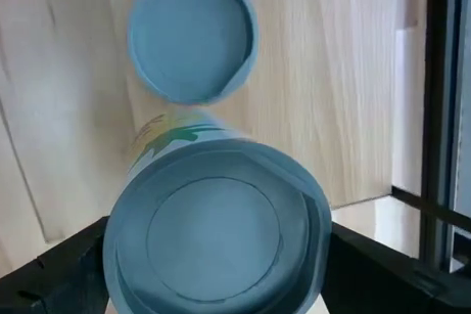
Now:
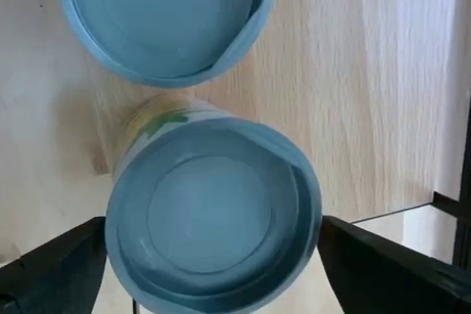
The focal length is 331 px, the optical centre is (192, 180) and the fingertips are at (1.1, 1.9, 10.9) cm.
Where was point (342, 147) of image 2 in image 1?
[316, 146]
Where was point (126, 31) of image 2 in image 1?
[160, 64]
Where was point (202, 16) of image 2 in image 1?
[211, 57]
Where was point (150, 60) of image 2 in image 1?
[177, 88]
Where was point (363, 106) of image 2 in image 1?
[331, 116]
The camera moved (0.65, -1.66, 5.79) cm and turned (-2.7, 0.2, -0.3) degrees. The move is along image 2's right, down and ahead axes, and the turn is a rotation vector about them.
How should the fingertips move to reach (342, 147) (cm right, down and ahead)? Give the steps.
Same point in image 1: (316, 146)
Lens distortion: small
Corrected for the turn = (316, 146) rotated by (2.7, -0.2, 0.3) degrees = (316, 131)
Parallax in x = 316 - 342 = -26 px
Pixels from centre = 316 - 192 = 124 px
Depth = (focal length * move right - pixels from centre * move ahead) / parallax = (331 * 0.65 - 124 * 5.79) / (-26) = (215.15 - 717.96) / (-26) = -502.81 / (-26) = 19.3 cm
Right of the camera = (x - centre x) * depth / focal length = (342 - 192) * 19.3 / 331 = 8.7 cm
Down from the camera = (y - centre y) * depth / focal length = (147 - 180) * 19.3 / 331 = -1.9 cm
Offset = (right, down, depth) - fingertips = (8.7, -1.9, 19.3) - (1.1, 1.9, 10.9) = (7.6, -3.8, 8.4) cm
Between the fingers? no
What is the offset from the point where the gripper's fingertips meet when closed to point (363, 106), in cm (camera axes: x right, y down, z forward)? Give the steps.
Same point in image 1: (331, 116)
Lens distortion: small
Corrected for the turn = (331, 116) rotated by (2.7, -0.2, 0.3) degrees = (331, 101)
Parallax in x = 331 - 363 = -32 px
Pixels from centre = 331 - 192 = 139 px
Depth = (focal length * move right - pixels from centre * move ahead) / parallax = (331 * 0.65 - 139 * 5.79) / (-32) = (215.15 - 804.81) / (-32) = -589.66 / (-32) = 18.4 cm
Right of the camera = (x - centre x) * depth / focal length = (363 - 192) * 18.4 / 331 = 9.5 cm
Down from the camera = (y - centre y) * depth / focal length = (106 - 180) * 18.4 / 331 = -4.1 cm
Offset = (right, down, depth) - fingertips = (9.5, -4.1, 18.4) - (1.1, 1.9, 10.9) = (8.4, -6.0, 7.5) cm
Between the fingers? no
